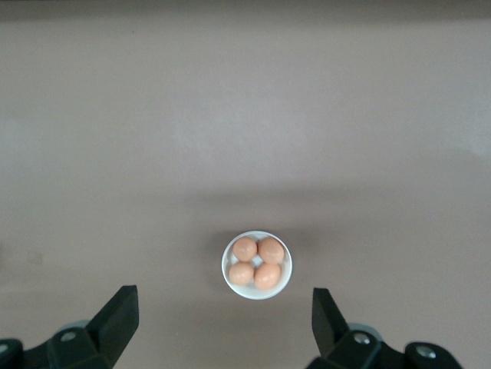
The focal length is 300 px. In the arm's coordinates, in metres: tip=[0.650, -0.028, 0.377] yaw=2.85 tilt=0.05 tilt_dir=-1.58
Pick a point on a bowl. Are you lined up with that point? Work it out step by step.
Bowl: pixel (256, 265)
Going straight down, the gripper lands at: (242, 204)
Offset right in the image ≈ 0.023 m
Offset up in the image ≈ -0.109 m
Image right, in the arm's axes = (cos(yaw), sin(yaw)) = (cos(2.85), sin(2.85)) = (-0.958, 0.287)
Image up, in the arm's axes = (-sin(yaw), cos(yaw)) = (-0.287, -0.958)
Move = offset right × image right + offset up × image up = 0.023 × (-0.958, 0.287) + (-0.109) × (-0.287, -0.958) = (0.009, 0.111) m
Goal = tip + move = (0.650, -0.028) + (0.009, 0.111) = (0.659, 0.083) m
Length of the move = √(0.009² + 0.111²) = 0.111 m
Lined up (within 0.02 m)? 0.111 ≥ 0.02, so no
